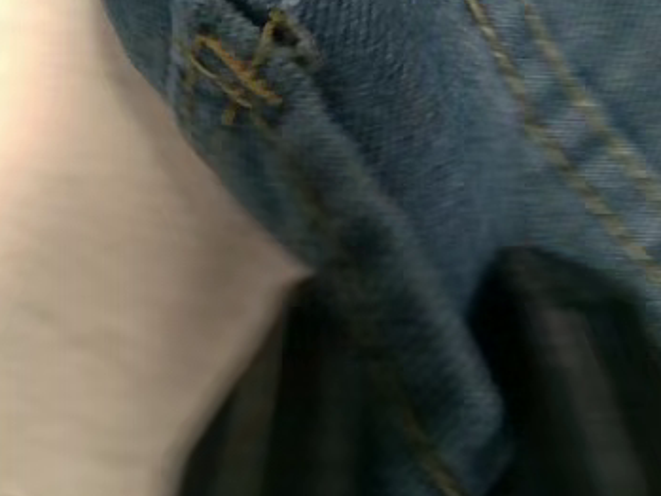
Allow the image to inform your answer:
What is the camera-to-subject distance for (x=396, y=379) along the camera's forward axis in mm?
75

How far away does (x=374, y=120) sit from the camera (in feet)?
0.255

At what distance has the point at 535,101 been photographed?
0.321ft

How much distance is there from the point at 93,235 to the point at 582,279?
70mm

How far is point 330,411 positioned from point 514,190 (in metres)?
0.041

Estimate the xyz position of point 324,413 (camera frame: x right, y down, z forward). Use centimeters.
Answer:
(0.0, 1.5, 6.8)

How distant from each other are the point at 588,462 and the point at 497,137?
0.149 feet

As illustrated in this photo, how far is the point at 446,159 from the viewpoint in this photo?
85 mm

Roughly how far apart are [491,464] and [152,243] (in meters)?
0.057

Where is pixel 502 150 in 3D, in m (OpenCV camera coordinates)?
(0.022, -0.013, 0.094)

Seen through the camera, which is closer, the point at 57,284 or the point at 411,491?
the point at 411,491

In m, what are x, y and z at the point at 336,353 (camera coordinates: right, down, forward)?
(0.001, 0.010, 0.069)

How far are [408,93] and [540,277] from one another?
0.025 metres

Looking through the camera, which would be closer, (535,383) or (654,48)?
(535,383)

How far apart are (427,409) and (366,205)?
0.021m

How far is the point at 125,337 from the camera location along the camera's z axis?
4.21 inches

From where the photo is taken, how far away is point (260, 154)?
0.076 m

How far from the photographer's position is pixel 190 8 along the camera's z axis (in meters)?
0.077

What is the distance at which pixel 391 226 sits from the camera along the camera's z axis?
2.94 inches

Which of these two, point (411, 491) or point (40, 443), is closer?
point (411, 491)

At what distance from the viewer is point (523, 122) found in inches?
3.82
